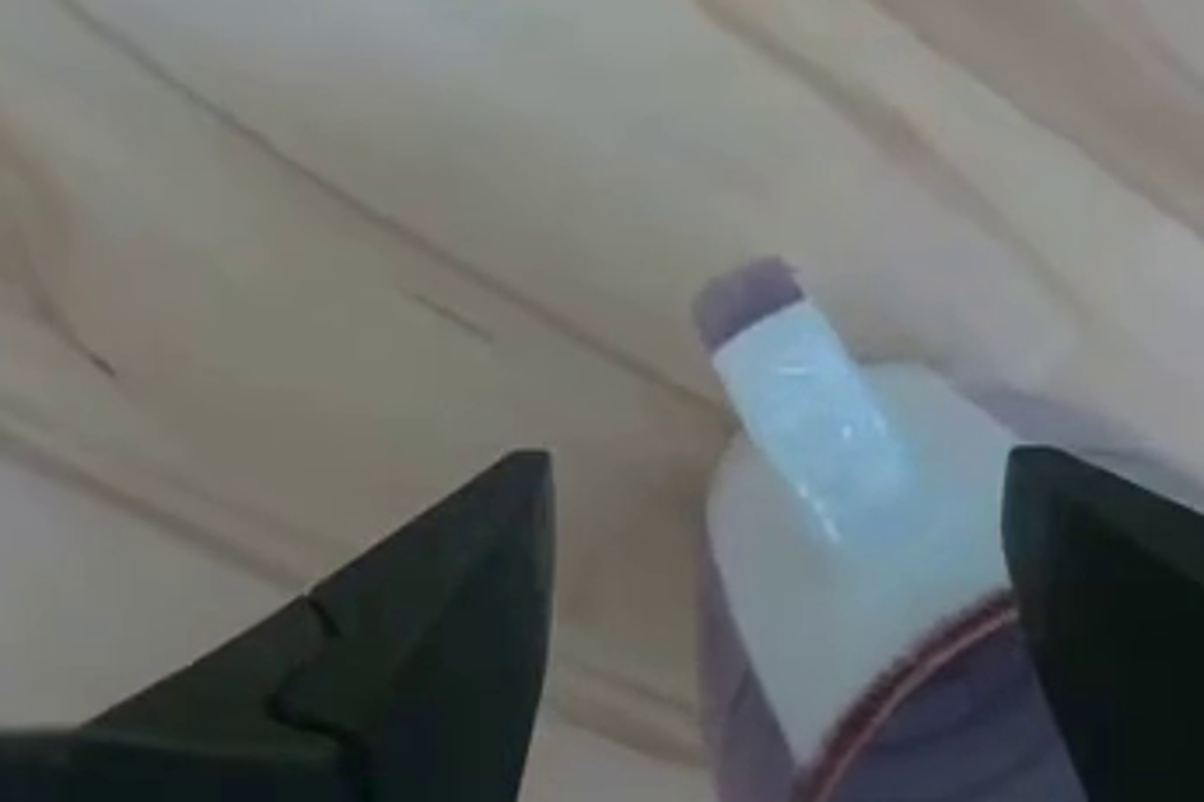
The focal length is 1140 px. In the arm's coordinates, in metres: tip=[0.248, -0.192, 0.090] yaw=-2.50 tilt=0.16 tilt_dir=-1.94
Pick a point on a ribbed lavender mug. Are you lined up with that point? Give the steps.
Ribbed lavender mug: pixel (904, 621)
Going straight down, the gripper lands at: (654, 240)
Offset right in the image ≈ 0.017 m
Offset up in the image ≈ -0.021 m
Image right, in the arm's axes = (cos(yaw), sin(yaw)) = (cos(-2.50), sin(-2.50)) = (-0.801, -0.598)
Image up, in the arm's axes = (-sin(yaw), cos(yaw)) = (0.598, -0.801)
Move = offset right × image right + offset up × image up = 0.017 × (-0.801, -0.598) + (-0.021) × (0.598, -0.801) = (-0.026, 0.007) m
Goal = tip + move = (0.248, -0.192) + (-0.026, 0.007) = (0.222, -0.185) m
Distance to move = √((-0.026)² + 0.007²) = 0.027 m
Lined up (within 0.02 m)? 0.027 ≥ 0.02, so no
